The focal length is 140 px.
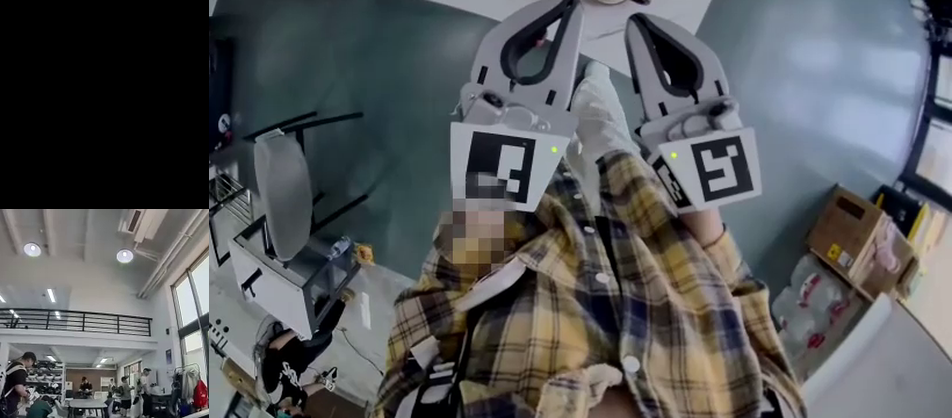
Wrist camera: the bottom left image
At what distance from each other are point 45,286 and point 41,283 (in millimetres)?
175

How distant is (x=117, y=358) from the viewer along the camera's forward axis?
555.9 centimetres

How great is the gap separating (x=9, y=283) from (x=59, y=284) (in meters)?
1.970

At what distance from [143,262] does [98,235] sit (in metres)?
1.923

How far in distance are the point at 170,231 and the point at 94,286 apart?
3187 mm

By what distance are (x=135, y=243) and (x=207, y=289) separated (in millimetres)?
2730

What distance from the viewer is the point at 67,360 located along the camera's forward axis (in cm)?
566.3

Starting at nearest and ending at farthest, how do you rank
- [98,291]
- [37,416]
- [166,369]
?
[37,416] < [166,369] < [98,291]

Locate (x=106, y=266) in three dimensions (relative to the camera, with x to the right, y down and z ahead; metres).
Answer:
(0.087, -1.938, 5.911)

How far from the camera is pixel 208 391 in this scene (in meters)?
2.449

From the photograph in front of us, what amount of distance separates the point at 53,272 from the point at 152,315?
4146 millimetres

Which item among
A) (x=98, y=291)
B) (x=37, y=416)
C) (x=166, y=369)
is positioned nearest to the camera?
(x=37, y=416)

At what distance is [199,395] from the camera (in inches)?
89.77

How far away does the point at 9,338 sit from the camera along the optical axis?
4.079 metres

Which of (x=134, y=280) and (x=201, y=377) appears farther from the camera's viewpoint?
(x=134, y=280)

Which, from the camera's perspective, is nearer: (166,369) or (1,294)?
(166,369)

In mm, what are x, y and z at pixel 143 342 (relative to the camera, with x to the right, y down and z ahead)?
(1374, 971, 4805)

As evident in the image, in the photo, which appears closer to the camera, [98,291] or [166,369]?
[166,369]

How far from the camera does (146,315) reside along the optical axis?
18.082 feet

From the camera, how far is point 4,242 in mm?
5011

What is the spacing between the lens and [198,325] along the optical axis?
11.177 ft

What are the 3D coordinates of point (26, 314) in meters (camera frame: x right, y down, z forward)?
(-2.911, -0.091, 5.048)

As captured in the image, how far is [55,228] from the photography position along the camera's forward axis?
475.2 centimetres
